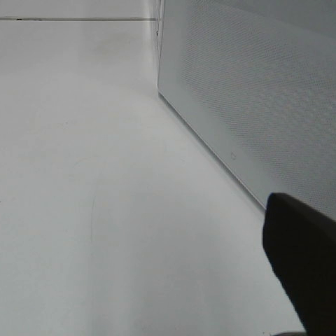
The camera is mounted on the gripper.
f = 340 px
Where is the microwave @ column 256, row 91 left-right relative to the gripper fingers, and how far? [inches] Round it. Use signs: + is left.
-5
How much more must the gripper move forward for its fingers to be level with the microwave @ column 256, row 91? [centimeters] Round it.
25
